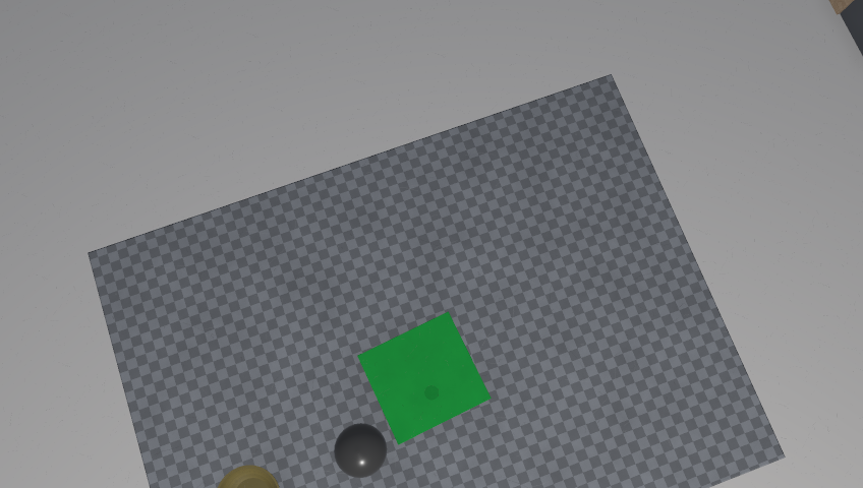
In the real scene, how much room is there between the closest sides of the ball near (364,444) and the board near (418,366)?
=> 0.017 meters.
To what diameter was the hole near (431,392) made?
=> 0.019 meters.
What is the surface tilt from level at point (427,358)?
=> 0 degrees.
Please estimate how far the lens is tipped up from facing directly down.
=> 13 degrees.
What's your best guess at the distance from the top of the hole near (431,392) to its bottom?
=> 0.007 meters.
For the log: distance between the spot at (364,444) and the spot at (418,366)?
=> 0.129 meters.
